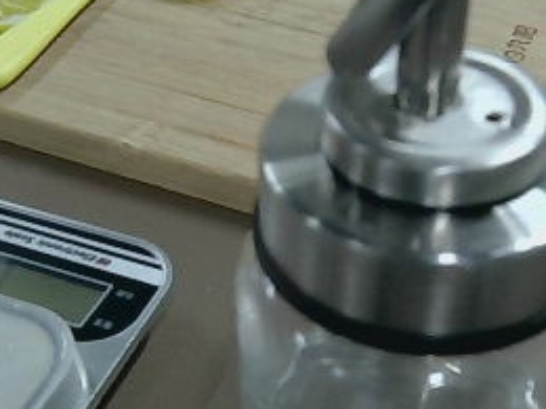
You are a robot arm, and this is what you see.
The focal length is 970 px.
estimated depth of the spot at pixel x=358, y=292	0.127m.
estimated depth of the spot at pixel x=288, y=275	0.134m.
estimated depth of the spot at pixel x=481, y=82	0.137m.
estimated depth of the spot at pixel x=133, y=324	0.306m.
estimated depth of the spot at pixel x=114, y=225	0.374m.
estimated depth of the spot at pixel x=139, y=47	0.437m.
